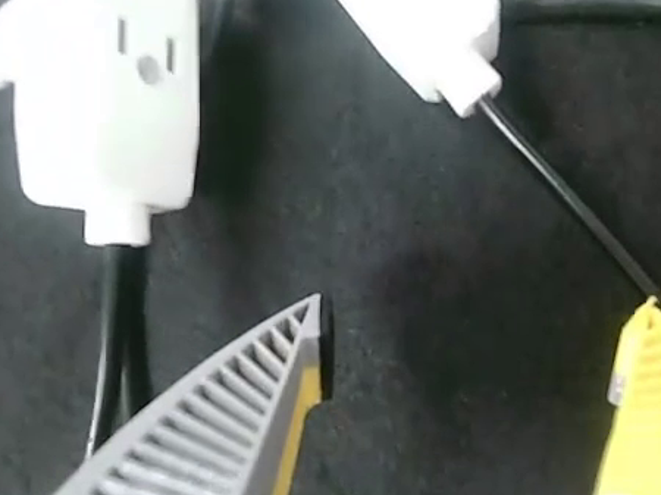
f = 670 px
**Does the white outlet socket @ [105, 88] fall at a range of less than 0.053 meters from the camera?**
no

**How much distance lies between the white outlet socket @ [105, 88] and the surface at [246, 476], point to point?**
about 0.072 meters

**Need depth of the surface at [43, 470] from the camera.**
about 0.164 meters

